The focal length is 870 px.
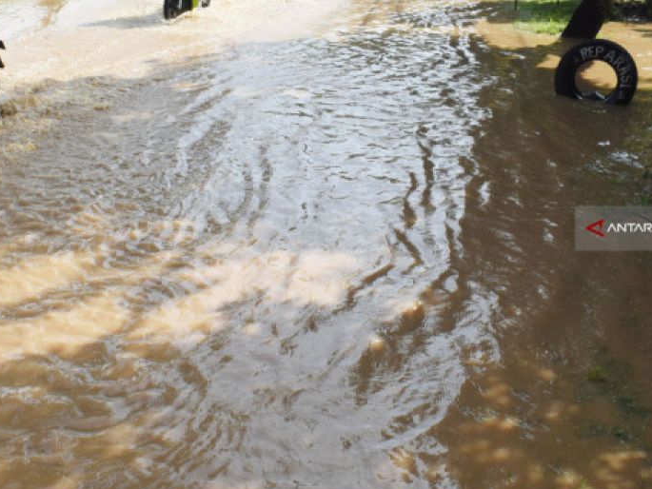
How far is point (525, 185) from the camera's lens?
684cm

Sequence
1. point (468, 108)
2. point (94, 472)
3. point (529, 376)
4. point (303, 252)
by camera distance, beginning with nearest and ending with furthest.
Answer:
1. point (94, 472)
2. point (529, 376)
3. point (303, 252)
4. point (468, 108)

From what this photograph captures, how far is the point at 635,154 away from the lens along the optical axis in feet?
25.2

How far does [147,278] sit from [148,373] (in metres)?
1.03

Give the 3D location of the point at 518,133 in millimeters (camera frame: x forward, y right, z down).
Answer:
(8166, 1755, -1021)

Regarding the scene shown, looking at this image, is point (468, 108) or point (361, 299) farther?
point (468, 108)

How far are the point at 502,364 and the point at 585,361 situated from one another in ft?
1.33

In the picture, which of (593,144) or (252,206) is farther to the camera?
(593,144)

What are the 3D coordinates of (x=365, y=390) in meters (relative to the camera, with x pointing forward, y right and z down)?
(4.11, 0.18, 0.68)

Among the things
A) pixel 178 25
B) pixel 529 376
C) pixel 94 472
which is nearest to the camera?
pixel 94 472

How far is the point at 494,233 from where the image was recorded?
5.91m

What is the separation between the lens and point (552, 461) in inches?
144

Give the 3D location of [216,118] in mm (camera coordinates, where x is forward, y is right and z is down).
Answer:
(8171, -1037, -1193)

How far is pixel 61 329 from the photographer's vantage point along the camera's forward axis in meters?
4.42

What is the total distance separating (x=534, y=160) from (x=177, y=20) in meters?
7.57

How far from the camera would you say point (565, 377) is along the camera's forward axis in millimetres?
4255

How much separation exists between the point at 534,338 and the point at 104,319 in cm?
225

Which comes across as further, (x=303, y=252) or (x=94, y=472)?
(x=303, y=252)

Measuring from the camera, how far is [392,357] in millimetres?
4410

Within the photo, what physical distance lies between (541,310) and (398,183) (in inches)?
85.0

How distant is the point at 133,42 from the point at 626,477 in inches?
380

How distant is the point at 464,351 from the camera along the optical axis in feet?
14.7

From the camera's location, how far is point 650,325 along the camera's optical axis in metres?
4.74
